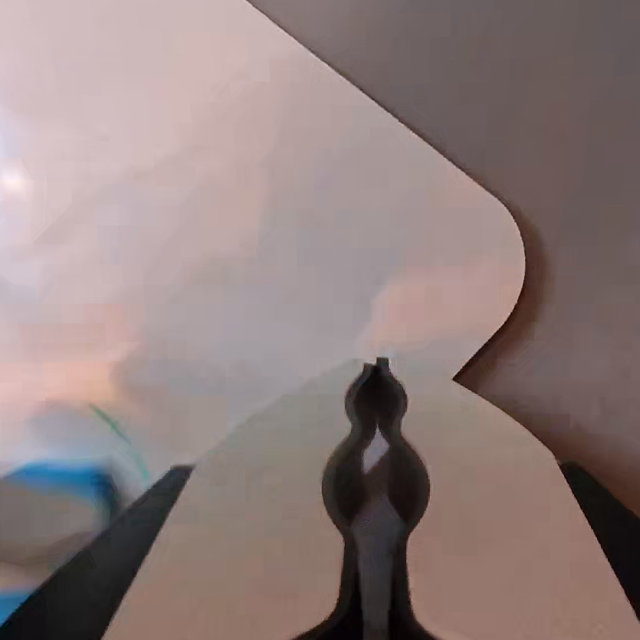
Let me know how far beyond the spot at pixel [418, 259] the spot at pixel [47, 318] sits along the viewing direction. Answer: 2.9 cm
Depth reading at the spot at pixel [116, 119]? Answer: 18.9 cm
what depth is the spot at pixel [612, 583] at Answer: 6.9 cm
The spot at pixel [636, 164] is less than 10 cm from camera, true? Return a boolean. Answer: false
how far is it the spot at pixel [418, 259] to the spot at pixel [47, 318] Answer: 10.4 cm
